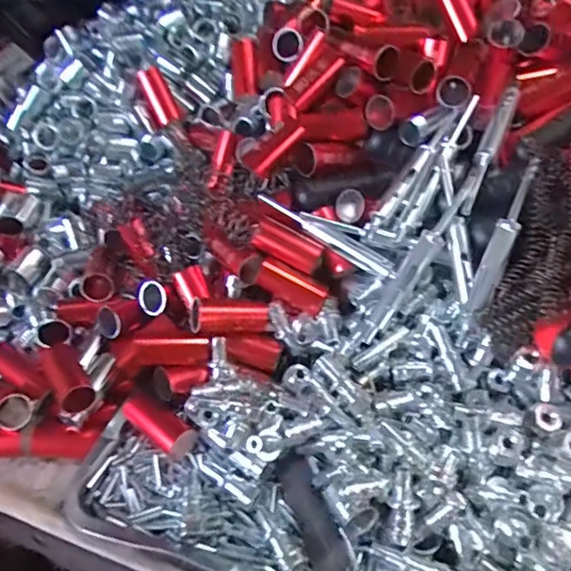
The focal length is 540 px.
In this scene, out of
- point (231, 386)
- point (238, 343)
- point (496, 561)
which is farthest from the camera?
point (238, 343)

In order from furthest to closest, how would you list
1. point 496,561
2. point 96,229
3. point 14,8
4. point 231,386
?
point 14,8 → point 96,229 → point 231,386 → point 496,561

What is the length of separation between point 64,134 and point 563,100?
0.52m

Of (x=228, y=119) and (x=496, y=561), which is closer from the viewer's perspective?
(x=496, y=561)

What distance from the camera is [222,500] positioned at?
1.416ft

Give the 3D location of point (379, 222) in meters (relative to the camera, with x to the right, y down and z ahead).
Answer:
(0.079, -0.053, 0.454)

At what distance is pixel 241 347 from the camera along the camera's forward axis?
0.50m

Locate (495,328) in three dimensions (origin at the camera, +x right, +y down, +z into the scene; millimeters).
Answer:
(150, 31, 385)

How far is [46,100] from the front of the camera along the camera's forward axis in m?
0.64

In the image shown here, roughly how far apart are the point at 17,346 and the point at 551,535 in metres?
0.50

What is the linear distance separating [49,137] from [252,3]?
316 mm

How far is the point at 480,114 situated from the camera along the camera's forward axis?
501 mm

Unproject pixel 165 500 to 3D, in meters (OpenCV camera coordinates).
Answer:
(-0.096, 0.172, 0.432)

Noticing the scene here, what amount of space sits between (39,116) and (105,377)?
1.120ft

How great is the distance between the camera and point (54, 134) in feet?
2.00

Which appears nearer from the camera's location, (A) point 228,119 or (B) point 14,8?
(A) point 228,119

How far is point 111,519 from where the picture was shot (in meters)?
0.43

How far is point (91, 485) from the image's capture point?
0.44 meters

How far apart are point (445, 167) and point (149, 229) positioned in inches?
10.75

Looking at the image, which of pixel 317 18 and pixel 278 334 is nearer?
pixel 278 334

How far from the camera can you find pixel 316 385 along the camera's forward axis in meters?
0.41

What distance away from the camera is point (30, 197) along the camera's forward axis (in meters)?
0.61

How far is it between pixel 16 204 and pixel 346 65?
38.4 cm
